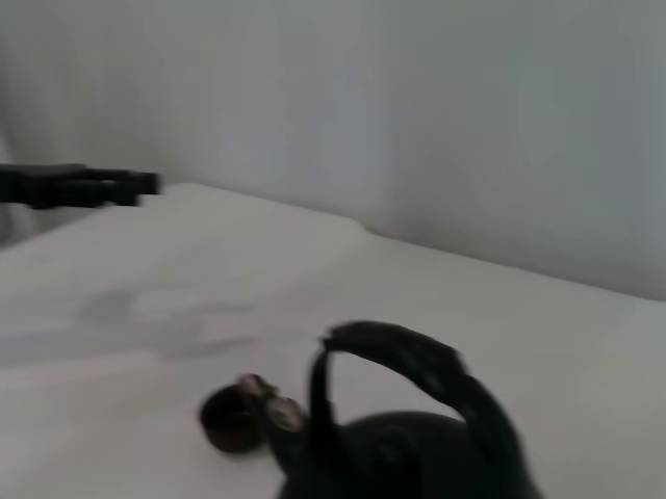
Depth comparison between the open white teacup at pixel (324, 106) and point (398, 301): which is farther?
not in this picture

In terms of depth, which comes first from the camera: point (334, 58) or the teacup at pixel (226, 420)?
the teacup at pixel (226, 420)

